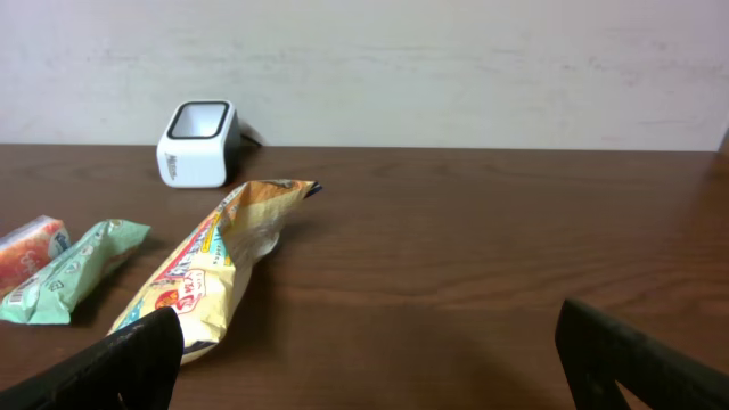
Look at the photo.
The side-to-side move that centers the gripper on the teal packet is 25.3 cm left.
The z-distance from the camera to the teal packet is 28.6 cm.
